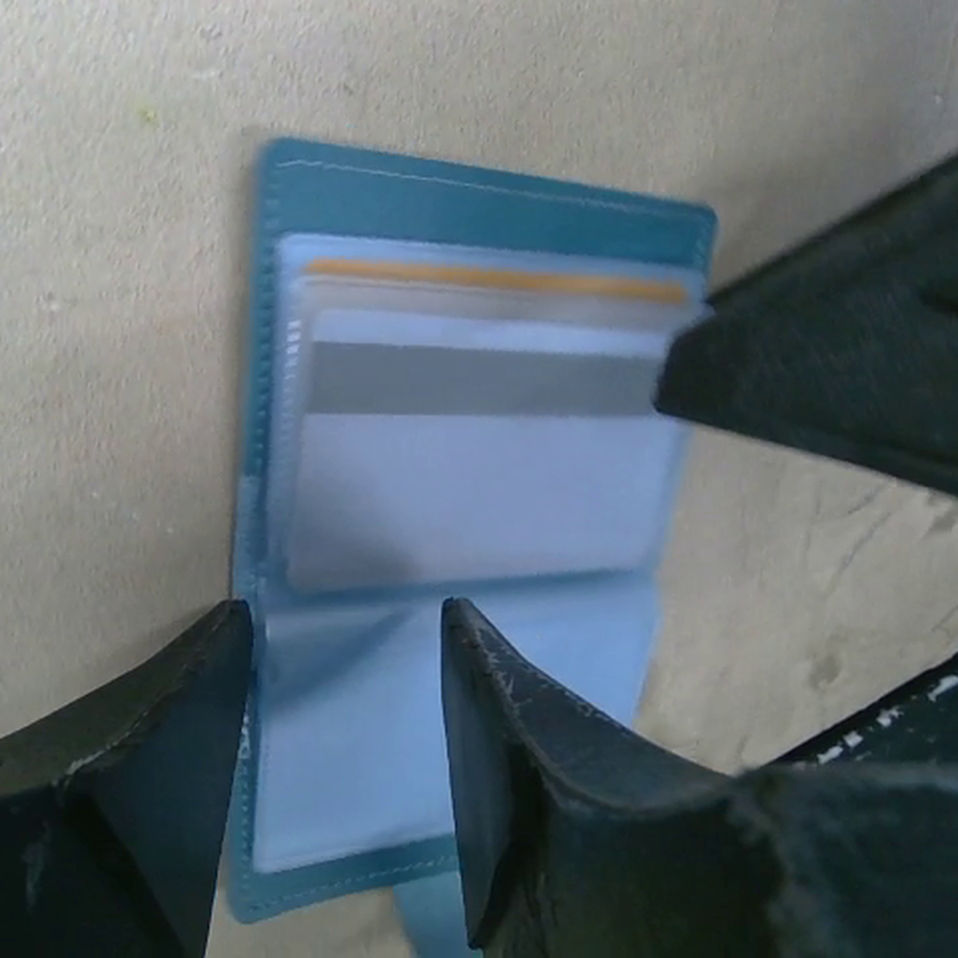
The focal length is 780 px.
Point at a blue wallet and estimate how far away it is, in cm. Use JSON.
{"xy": [464, 330], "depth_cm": 14.7}
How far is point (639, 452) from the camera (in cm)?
17.1
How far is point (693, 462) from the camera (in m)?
0.191
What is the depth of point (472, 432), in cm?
15.4
